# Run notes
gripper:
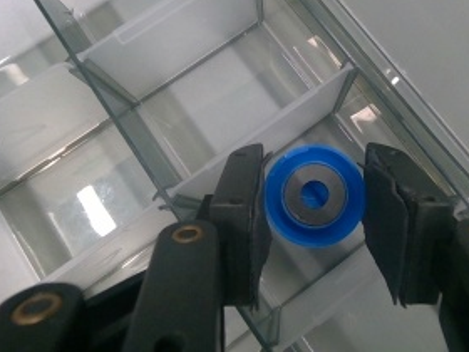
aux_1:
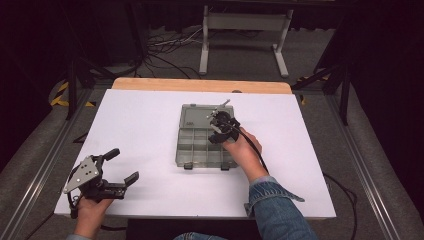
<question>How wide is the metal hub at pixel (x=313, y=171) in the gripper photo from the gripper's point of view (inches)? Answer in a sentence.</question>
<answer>A gripper closing on the metal hub at pixel (x=313, y=171) in the gripper photo needs an opening of about 0.6 inches.</answer>
